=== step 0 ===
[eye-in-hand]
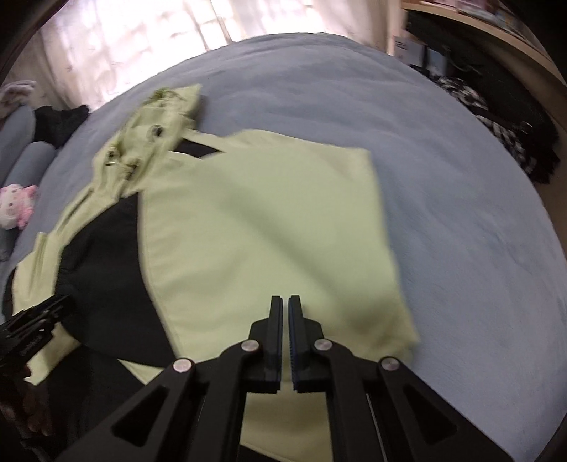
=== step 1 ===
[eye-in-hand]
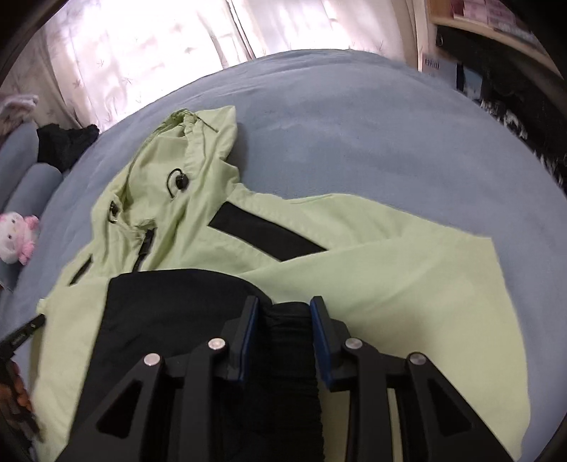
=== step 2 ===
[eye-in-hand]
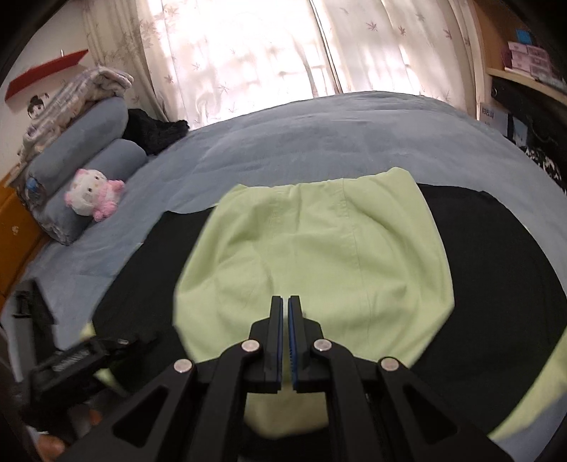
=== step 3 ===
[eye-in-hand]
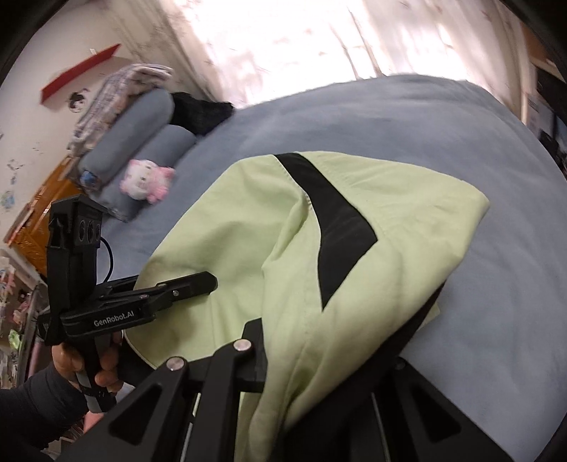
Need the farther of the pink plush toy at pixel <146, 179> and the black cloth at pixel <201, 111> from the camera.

black cloth

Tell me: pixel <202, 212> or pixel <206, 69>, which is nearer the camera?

pixel <202, 212>

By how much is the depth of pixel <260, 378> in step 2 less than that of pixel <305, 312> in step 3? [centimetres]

2.8

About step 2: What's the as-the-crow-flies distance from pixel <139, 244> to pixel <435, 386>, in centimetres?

46.9

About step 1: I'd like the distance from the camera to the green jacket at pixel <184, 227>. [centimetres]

17.8

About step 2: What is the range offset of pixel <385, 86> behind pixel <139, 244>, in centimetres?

51.1

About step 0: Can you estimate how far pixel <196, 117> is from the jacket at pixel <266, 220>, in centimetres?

27.5

